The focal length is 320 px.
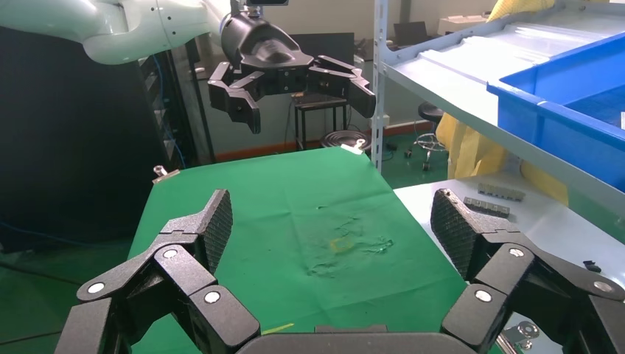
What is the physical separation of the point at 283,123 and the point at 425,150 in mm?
1042

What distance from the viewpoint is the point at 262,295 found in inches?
20.73

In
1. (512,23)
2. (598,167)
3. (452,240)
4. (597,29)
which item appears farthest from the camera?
(512,23)

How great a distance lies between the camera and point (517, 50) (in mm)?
592

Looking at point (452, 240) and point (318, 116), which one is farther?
point (318, 116)

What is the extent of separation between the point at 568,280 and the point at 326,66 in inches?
11.22

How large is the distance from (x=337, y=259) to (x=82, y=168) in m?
1.589

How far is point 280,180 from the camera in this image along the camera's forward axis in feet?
2.644

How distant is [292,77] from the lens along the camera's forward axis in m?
0.320

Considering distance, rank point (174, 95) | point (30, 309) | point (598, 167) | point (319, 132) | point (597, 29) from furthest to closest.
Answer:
point (319, 132), point (174, 95), point (30, 309), point (597, 29), point (598, 167)

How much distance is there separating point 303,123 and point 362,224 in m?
1.636

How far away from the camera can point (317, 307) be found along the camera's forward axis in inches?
19.68

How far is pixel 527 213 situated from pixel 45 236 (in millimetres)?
2210

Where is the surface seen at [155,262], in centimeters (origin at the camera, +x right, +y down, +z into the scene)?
(-5.0, 2.6, 10.0)

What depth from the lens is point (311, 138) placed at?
247.3cm

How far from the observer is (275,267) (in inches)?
22.60

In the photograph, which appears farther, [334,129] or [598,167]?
[334,129]

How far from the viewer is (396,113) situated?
248.4cm

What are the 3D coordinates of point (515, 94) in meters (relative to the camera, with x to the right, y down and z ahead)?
(0.219, -0.094, 0.348)

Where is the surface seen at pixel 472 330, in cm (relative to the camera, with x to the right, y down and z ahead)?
(3.5, 3.3, 7.0)

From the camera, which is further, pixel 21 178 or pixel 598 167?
pixel 21 178

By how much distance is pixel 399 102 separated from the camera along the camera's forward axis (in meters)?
2.445
